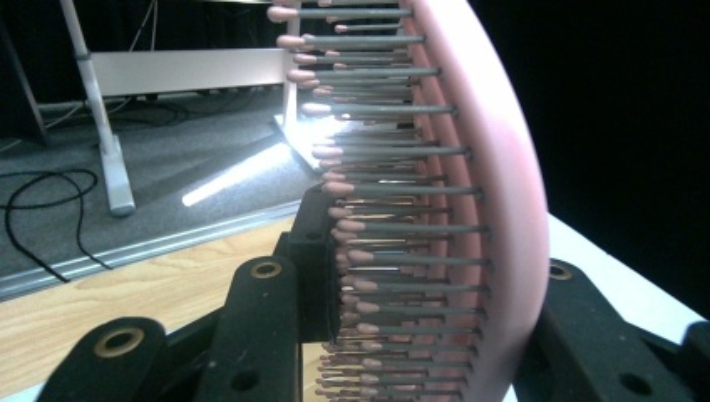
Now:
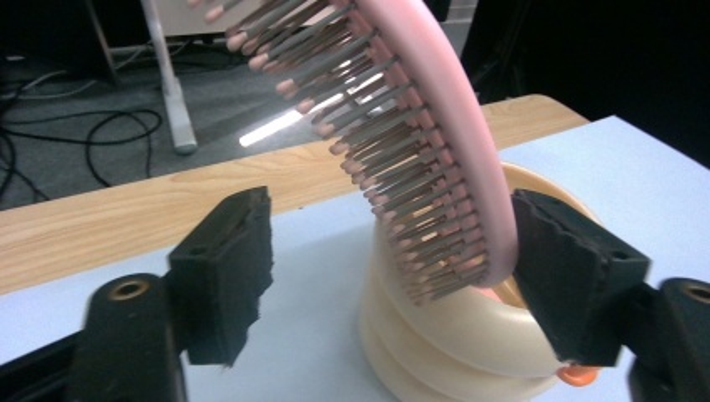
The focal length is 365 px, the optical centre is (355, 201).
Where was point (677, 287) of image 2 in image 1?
on the gripper
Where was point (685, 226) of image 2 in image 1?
hidden
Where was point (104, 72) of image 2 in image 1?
[33, 131]
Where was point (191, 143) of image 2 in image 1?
[129, 204]
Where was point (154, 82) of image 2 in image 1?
[92, 140]
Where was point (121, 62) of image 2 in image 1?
[55, 119]
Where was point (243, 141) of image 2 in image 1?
[186, 200]
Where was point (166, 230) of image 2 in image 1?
[64, 349]
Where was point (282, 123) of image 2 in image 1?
[228, 180]
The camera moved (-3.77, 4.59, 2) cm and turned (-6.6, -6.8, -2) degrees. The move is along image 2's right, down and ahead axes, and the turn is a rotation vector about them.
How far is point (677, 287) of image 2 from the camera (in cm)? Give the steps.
Same point in image 1: it moves with the camera, so can't triangulate
Estimated depth ≈ 6.3 cm
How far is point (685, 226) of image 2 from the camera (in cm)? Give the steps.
Same point in image 1: hidden, so can't triangulate
Estimated depth ≈ 30.4 cm
